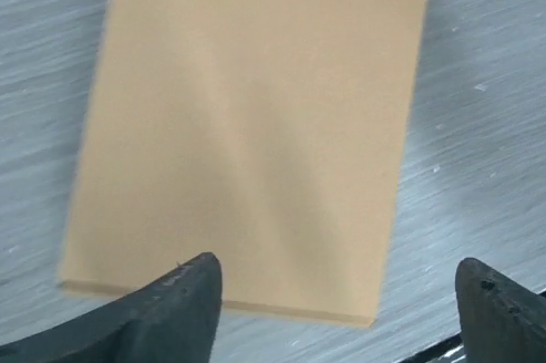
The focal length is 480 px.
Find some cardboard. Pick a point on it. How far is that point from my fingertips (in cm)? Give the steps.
Where the fingertips would meet: at (336, 268), depth: about 14.9 cm
Cardboard: at (241, 152), depth: about 28.1 cm
Ahead = object depth - fingertip depth = 28.1 - 14.9 = 13.2 cm
Right of the fingertips: about -5.7 cm
Down from the fingertips: about -5.2 cm
Distance = sqrt(ahead^2 + right^2 + down^2) = sqrt(13.2^2 + (-5.7)^2 + (-5.2)^2) = 15.3 cm
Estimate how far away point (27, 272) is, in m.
0.307
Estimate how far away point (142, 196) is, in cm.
27.0
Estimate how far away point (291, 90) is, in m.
0.286
